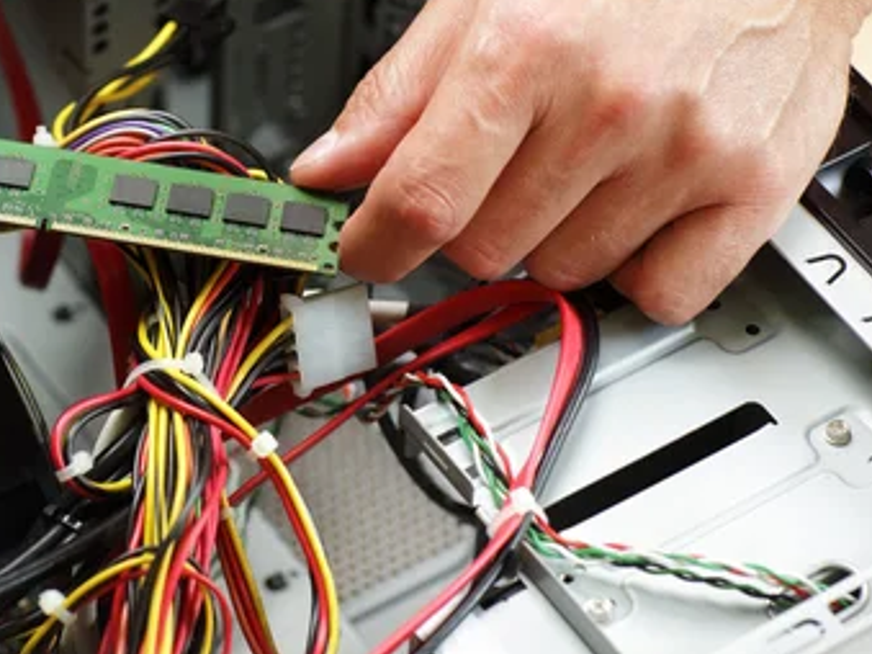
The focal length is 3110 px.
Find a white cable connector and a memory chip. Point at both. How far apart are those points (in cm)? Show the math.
White cable connector: at (330, 336), depth ≈ 76.1 cm
Memory chip: at (83, 194), depth ≈ 76.0 cm
Gap in the image plane ≈ 7.0 cm
Depth gap = 76.1 - 76.0 = 0.1 cm
Distance = √(gap in the image plane² + depth gap²) = √(7.0² + 0.1²) = 7.0 cm
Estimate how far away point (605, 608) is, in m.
0.728
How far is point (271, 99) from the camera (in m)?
0.962
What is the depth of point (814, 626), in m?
0.713
